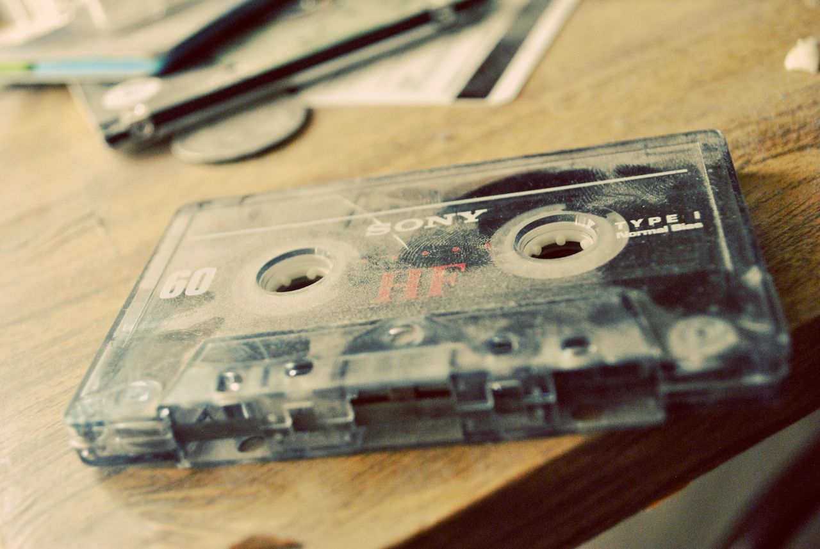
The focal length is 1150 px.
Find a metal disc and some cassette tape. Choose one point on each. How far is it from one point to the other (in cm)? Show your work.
Metal disc: at (241, 134), depth ≈ 23.0 cm
Cassette tape: at (439, 313), depth ≈ 16.2 cm
Difference across the image ≈ 5.0 cm
Depth difference = 23.0 − 16.2 = 6.8 cm
Straight-line distance = √(difference across the image² + depth difference²) = √(5.0² + 6.8²) = 8.4 cm
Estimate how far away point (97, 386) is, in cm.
16.2
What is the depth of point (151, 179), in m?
0.226
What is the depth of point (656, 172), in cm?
17.6
